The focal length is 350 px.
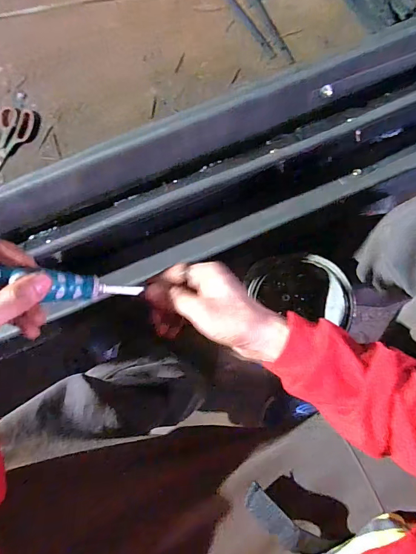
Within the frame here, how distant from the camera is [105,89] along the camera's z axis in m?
0.75

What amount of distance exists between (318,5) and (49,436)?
896 millimetres

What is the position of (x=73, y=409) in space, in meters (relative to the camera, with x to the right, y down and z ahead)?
(-0.156, 0.153, 0.418)

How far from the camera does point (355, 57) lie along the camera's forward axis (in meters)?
0.42

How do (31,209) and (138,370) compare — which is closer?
(31,209)

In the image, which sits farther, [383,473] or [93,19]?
[93,19]

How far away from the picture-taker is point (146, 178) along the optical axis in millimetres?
466

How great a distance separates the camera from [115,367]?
1.841ft

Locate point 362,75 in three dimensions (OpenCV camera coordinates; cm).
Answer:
(19.9, -26.0, 43.3)

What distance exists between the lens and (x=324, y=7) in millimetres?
703

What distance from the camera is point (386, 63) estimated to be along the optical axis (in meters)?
0.43

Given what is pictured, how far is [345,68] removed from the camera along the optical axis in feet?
1.39

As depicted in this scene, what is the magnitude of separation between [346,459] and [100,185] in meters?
0.42

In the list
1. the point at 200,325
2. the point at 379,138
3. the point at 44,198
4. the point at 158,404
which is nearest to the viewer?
the point at 200,325

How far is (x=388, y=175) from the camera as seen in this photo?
43.4cm

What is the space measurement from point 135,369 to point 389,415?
0.39m

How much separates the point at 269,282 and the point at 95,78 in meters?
0.57

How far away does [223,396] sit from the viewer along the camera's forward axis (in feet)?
2.29

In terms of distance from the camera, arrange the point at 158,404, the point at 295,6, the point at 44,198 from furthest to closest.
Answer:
the point at 295,6 > the point at 158,404 > the point at 44,198

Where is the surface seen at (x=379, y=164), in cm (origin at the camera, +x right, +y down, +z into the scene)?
(23.0, -15.1, 45.3)

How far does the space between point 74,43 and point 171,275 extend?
0.69 meters

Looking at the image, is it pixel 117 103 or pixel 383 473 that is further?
pixel 117 103

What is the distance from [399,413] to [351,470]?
0.332ft
